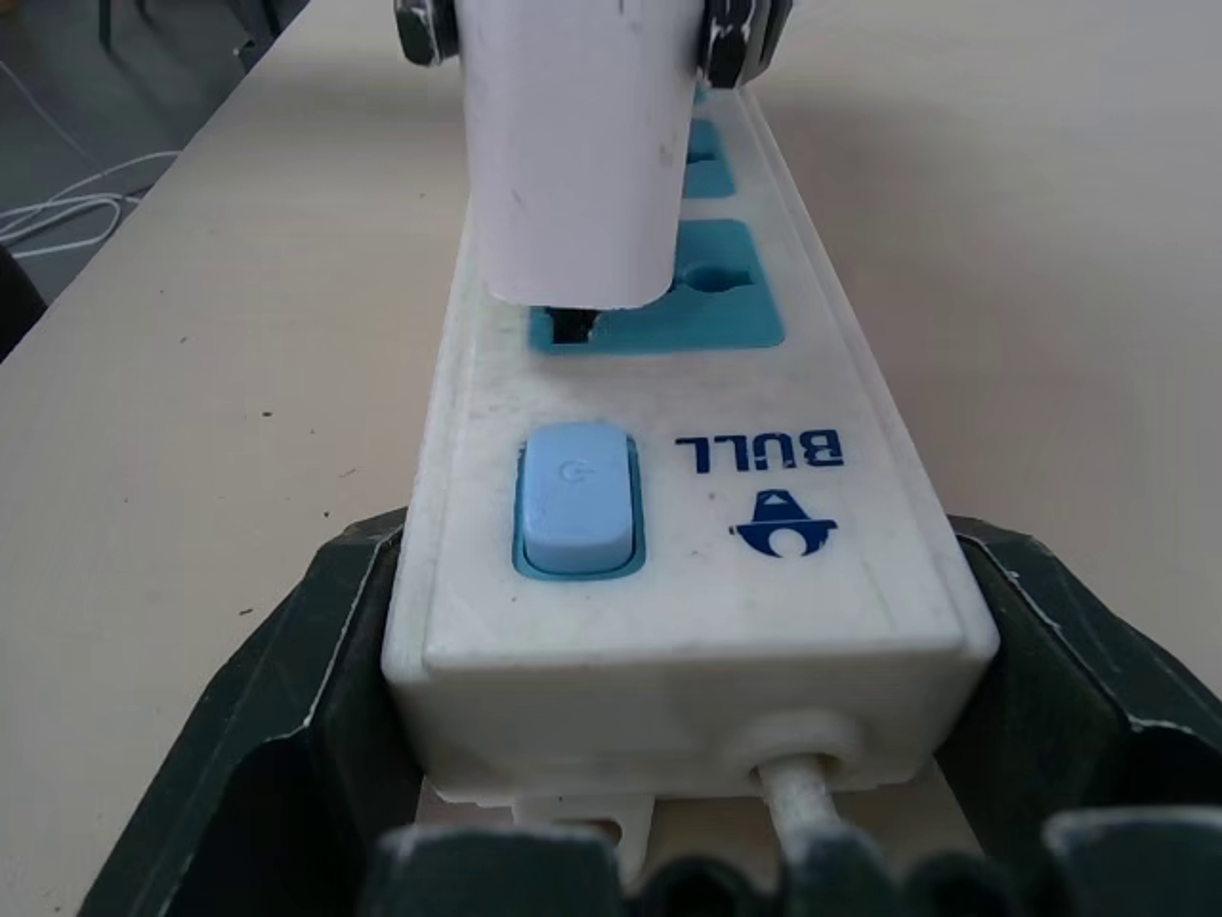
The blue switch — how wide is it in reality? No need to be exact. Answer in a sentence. I'd estimate 12 millimeters.
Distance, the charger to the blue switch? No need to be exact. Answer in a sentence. I'd say 34 millimeters.
